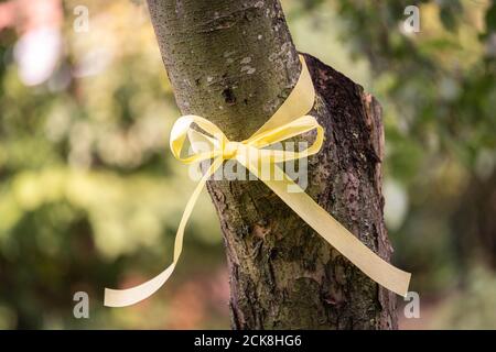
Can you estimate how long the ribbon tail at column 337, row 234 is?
about 190 millimetres
